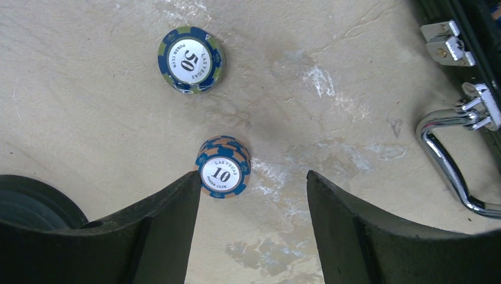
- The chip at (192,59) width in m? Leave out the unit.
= 0.041
